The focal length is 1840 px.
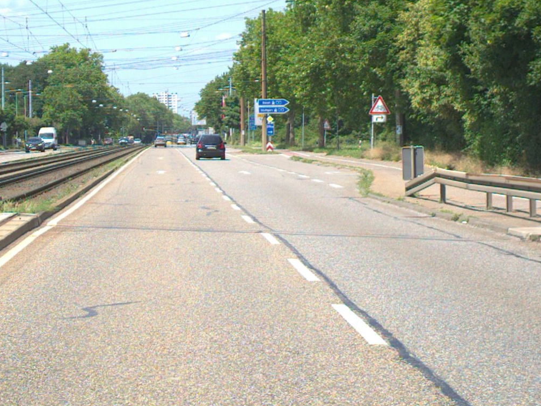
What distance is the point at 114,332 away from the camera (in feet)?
43.5

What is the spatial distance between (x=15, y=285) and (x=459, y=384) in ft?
22.8

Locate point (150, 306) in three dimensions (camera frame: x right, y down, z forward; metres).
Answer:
(-0.99, 0.85, 15.17)

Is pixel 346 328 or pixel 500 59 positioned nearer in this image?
pixel 346 328

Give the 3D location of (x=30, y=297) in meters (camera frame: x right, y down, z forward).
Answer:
(-2.06, 0.81, 15.72)

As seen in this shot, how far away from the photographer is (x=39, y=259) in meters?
20.1

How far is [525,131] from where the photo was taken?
173 ft

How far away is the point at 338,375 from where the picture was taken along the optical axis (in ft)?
36.3

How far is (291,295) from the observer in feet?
53.8

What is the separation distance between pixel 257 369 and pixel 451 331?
2.78 metres

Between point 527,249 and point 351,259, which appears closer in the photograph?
point 351,259

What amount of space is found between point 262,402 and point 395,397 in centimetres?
77

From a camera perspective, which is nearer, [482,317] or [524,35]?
[482,317]

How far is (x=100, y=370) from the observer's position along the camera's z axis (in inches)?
442

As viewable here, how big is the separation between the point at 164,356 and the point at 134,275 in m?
6.42

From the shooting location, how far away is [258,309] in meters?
15.1

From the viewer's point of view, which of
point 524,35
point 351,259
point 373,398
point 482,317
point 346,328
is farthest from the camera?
point 524,35

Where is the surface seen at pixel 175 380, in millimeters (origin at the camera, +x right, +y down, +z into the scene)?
(-557, 1037, 10851)

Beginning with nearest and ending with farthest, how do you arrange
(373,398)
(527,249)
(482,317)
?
(373,398), (482,317), (527,249)

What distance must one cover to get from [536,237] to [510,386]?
48.9 feet

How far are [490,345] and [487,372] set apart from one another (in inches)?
58.0

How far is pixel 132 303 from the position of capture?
1535 cm

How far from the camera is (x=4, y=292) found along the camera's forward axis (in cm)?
1626
